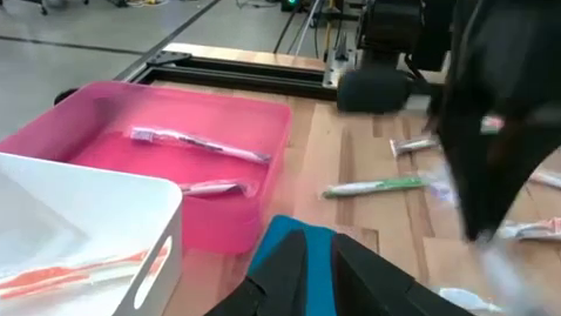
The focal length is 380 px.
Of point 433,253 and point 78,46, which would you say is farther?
point 78,46

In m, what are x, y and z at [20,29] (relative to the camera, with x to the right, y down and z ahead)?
(-2.190, -1.075, 3.258)

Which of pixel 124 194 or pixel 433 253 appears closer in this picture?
pixel 124 194

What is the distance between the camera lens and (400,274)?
0.077 metres

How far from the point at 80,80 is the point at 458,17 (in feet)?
9.230

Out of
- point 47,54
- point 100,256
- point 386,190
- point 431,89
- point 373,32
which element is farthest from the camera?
point 47,54

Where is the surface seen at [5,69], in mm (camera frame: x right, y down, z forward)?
(-1908, -608, 2665)

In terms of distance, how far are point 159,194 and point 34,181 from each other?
0.116m

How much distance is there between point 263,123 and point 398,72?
273 millimetres

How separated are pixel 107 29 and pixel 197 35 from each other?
79.8cm

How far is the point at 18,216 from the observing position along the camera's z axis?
1.128 ft

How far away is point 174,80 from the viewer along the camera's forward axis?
0.635 m

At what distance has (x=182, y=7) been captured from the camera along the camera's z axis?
401.3cm

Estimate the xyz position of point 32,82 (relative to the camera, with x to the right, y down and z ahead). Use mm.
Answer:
(-1632, -492, 2524)

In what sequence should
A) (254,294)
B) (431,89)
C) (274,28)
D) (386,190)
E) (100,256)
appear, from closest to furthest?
(254,294)
(431,89)
(100,256)
(386,190)
(274,28)

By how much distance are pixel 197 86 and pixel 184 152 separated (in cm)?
19.7

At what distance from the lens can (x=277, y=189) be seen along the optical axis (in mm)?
423

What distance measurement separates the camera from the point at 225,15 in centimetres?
388.0

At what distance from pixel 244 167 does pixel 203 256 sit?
134 millimetres

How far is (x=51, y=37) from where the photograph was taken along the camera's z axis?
10.429ft

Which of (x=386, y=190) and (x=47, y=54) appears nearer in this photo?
(x=386, y=190)

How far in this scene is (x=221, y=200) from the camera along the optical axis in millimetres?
398

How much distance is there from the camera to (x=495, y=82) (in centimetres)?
18.6
